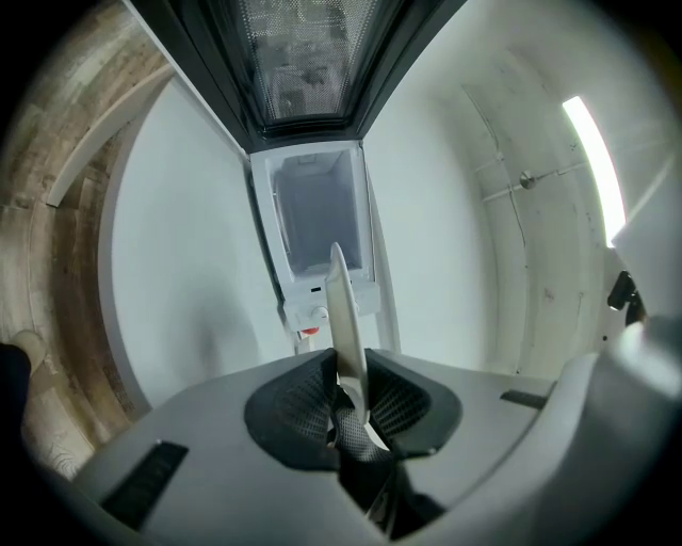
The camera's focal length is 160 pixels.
1. Where along the depth axis is pixel (425, 269), counting from the camera? Reply in plain English.
It's roughly 1474 millimeters from the lens.
2. Can you tell how far pixel (372, 390) is from the camera? Reply in plain English.
Its depth is about 87 millimeters.
3. What's the camera depth reading for pixel (263, 337)? Reply in plain English.
Looks like 246 millimeters.
4. Between pixel (472, 271) and pixel (215, 356), which is at greater depth? Reply in plain English.
Pixel (472, 271) sits farther back.
5. From where this photo was taken, how far away is pixel (471, 322)? Reply in plain English.
Its depth is about 1591 millimeters.
6. Quick one: depth of pixel (287, 294)? Reply in plain English.
Its depth is about 380 millimeters.
